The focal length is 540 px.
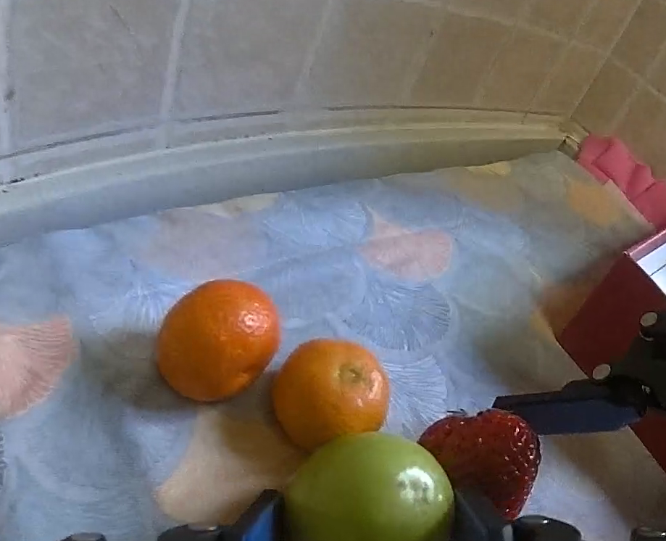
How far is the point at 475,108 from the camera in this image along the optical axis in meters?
0.361

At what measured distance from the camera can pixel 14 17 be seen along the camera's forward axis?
0.509 ft

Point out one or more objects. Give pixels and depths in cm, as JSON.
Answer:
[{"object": "green apple", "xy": [370, 514], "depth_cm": 11.9}]

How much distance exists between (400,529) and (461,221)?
0.213m

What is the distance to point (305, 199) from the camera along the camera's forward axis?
27.4cm

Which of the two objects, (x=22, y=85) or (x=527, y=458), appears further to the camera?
(x=22, y=85)

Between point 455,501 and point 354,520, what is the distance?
2.9 cm

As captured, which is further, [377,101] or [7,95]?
[377,101]

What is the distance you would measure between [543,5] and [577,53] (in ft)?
0.268

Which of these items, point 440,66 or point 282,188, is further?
point 440,66

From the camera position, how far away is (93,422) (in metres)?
0.154

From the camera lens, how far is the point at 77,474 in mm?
141

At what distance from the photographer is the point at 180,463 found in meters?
0.155

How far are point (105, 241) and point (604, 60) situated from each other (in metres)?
0.413

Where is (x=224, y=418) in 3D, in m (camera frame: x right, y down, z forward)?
(-0.036, 0.048, 0.172)

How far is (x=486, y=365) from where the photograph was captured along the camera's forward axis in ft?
0.746

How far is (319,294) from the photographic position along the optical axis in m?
0.228

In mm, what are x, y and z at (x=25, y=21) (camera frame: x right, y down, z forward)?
(-111, -95, 159)
